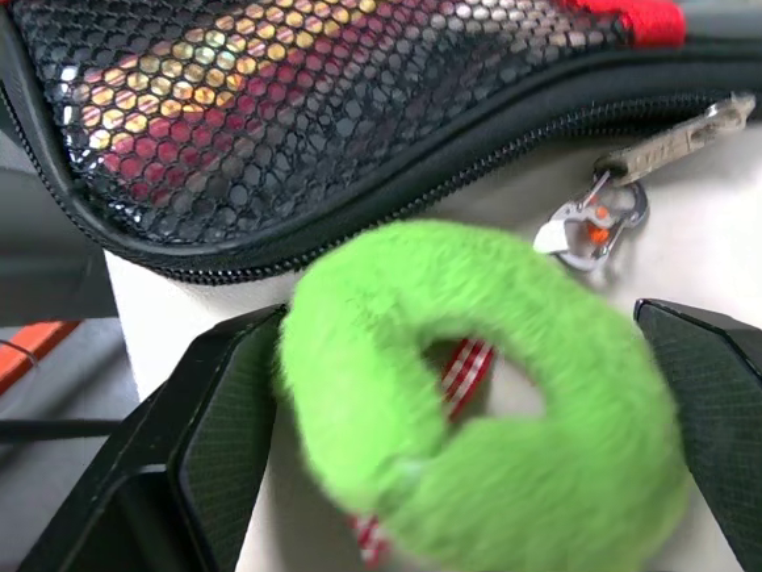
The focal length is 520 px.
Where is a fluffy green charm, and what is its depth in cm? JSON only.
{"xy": [568, 496], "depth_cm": 7.3}
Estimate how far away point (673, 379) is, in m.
0.087
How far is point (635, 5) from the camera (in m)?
0.107
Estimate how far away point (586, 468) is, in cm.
7.5
